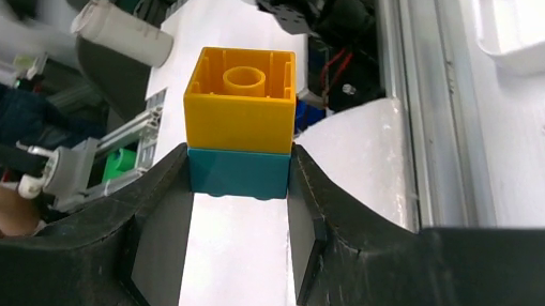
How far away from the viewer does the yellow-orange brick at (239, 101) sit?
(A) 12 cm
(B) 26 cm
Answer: A
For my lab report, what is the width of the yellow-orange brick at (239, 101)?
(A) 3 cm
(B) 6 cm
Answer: A
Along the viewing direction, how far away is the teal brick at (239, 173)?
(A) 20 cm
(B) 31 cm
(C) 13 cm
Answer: C
